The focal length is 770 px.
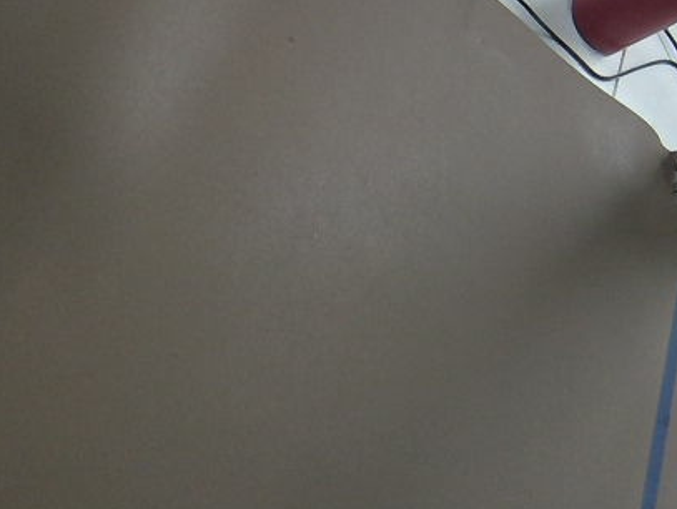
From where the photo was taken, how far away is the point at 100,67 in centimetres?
29.1

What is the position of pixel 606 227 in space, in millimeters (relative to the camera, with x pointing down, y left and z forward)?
(-16, -148, 441)

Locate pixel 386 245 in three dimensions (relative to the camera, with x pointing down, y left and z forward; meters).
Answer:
(-0.004, -0.022, 0.351)

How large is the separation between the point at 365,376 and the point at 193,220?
0.319ft

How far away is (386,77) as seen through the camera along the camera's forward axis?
1.228 ft

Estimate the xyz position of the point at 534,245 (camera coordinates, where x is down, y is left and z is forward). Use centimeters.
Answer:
(-0.5, -10.0, 40.6)

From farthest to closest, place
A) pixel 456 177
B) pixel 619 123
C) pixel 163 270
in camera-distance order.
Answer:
pixel 619 123
pixel 456 177
pixel 163 270

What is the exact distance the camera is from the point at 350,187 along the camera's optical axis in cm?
34.7

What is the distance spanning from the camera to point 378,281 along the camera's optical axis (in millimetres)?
344

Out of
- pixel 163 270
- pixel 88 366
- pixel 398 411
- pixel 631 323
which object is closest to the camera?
pixel 88 366

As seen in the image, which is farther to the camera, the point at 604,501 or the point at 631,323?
the point at 631,323

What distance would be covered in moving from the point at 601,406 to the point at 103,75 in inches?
11.39

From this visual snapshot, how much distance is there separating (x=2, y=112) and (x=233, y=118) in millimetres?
93

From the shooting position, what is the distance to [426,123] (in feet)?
1.255

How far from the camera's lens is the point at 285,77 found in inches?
13.36

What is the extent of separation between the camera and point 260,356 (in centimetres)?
30.3

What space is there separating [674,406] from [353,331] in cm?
21.1

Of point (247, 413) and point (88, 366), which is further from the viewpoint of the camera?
point (247, 413)

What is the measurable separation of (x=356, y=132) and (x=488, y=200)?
82 millimetres

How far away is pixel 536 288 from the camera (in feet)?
1.310

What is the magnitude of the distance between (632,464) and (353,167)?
0.690ft

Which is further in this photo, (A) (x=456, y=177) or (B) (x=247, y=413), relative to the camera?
(A) (x=456, y=177)

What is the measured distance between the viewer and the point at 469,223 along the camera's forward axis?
383 mm
